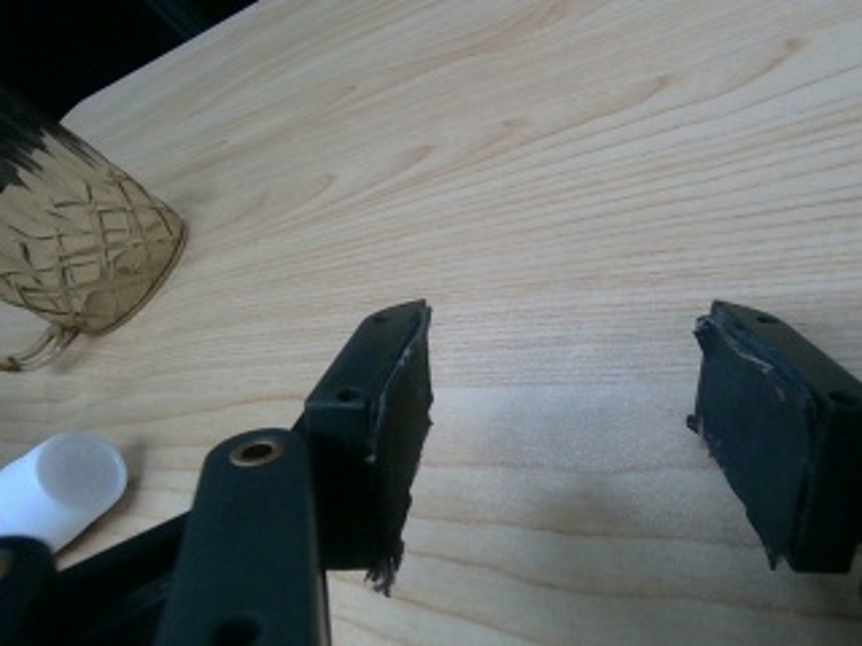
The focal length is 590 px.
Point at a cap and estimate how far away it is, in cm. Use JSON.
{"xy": [52, 488], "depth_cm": 16.3}
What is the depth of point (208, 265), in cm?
24.7
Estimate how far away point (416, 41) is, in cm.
26.4
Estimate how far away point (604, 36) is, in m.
0.191
